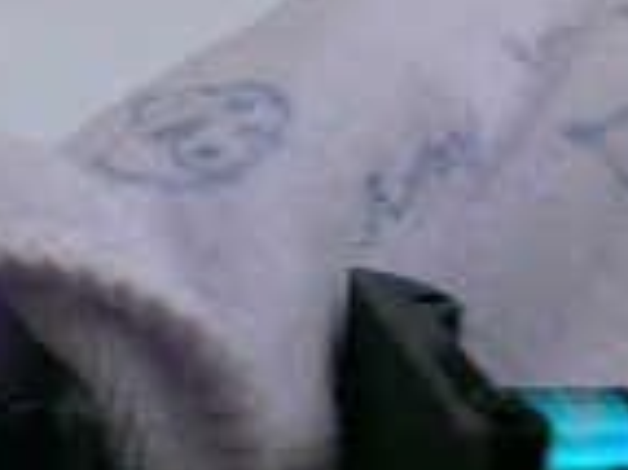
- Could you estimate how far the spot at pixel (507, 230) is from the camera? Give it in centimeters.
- 13 cm
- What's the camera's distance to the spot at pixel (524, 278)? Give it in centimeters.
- 12 cm
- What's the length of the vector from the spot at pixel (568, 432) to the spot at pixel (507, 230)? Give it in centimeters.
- 5 cm
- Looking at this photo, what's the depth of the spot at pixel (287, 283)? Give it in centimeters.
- 10 cm
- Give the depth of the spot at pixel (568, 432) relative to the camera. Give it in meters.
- 0.08 m
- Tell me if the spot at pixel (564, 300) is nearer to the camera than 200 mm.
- yep
